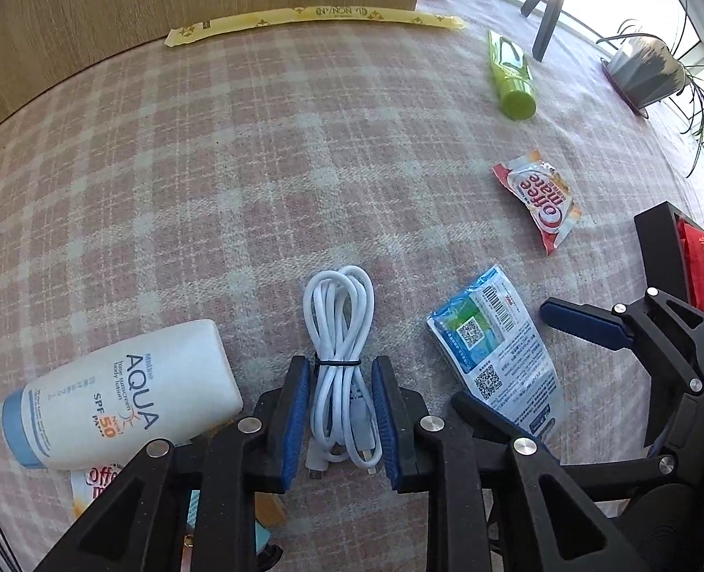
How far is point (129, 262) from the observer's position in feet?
0.352

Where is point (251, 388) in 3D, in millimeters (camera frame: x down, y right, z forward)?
(39, -38, 108)

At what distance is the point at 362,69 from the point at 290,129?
0.209 ft

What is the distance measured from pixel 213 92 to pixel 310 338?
0.137 m

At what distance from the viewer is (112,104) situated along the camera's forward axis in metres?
0.118

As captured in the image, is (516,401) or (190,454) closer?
(190,454)

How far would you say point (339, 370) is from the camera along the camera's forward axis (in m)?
0.108

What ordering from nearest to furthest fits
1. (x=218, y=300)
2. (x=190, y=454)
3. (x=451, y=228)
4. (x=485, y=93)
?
1. (x=190, y=454)
2. (x=218, y=300)
3. (x=451, y=228)
4. (x=485, y=93)

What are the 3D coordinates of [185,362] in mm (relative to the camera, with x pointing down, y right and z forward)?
(26, -57, 93)

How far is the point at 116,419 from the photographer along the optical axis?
78mm

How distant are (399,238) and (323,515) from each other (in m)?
0.121

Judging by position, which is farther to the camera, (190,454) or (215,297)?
(215,297)

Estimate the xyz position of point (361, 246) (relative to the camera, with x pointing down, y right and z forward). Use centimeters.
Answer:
(-1.6, 0.4, 12.5)

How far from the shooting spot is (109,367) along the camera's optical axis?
85 millimetres

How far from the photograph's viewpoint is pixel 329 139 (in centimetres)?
13.3

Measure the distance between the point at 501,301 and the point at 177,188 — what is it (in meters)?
0.155

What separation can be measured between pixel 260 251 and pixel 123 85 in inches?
6.07

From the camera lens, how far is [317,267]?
0.396 feet

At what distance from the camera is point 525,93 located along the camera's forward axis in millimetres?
152

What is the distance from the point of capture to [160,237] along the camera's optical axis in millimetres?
112

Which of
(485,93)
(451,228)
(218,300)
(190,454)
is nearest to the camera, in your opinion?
(190,454)

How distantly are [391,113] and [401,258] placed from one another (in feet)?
0.262

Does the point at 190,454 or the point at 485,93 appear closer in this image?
the point at 190,454
